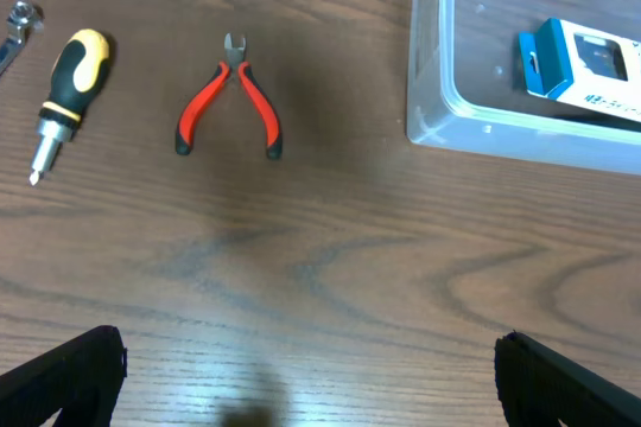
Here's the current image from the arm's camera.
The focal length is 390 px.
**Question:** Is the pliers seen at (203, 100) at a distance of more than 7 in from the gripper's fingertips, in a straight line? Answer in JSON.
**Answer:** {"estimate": true}

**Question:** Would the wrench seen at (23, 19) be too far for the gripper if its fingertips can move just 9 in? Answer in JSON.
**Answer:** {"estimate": true}

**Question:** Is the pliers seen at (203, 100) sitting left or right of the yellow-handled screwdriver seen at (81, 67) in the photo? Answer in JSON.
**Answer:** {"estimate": "right"}

